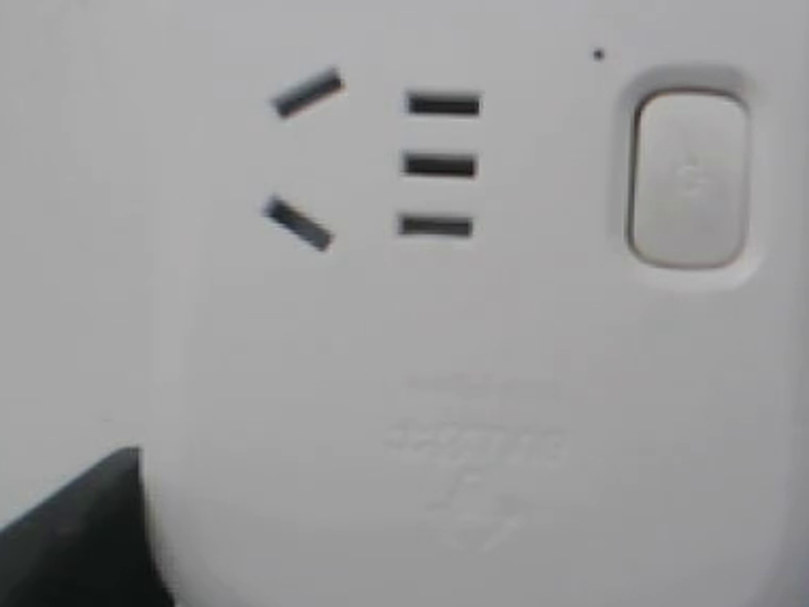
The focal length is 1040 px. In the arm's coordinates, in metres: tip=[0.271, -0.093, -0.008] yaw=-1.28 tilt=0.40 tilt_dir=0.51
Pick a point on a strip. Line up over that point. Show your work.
Strip: at (486, 358)
Spot straight below the gripper: (496, 568)
Error right in the picture ≈ 0.000 m
Error up in the picture ≈ 0.024 m
Picture right, in the arm's axes = (cos(yaw), sin(yaw)) = (cos(-1.28), sin(-1.28)) = (0.287, -0.958)
Picture up, in the arm's axes = (-sin(yaw), cos(yaw)) = (0.958, 0.287)
Move = error right · picture right + error up · picture up = 0.000 · (0.287, -0.958) + 0.024 · (0.958, 0.287) = (0.023, 0.007) m
New position = tip + move = (0.271, -0.093) + (0.023, 0.007) = (0.294, -0.086) m
Distance to move = √(0.023² + 0.007²) = 0.024 m
Lined up already (within 0.02 m)? 0.024 ≥ 0.02, so no
